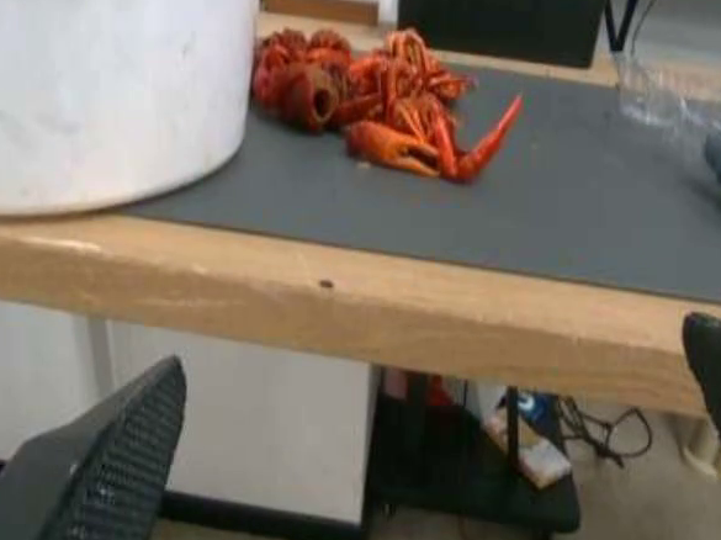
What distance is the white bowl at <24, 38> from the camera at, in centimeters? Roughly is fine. About 22 centimeters
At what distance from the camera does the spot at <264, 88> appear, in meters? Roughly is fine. About 0.39 meters
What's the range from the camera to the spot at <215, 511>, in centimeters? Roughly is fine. About 114 centimeters
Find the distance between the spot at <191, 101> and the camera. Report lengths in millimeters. About 268 millimeters
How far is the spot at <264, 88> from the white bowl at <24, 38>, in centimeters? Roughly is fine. About 19 centimeters
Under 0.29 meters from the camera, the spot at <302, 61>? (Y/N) N
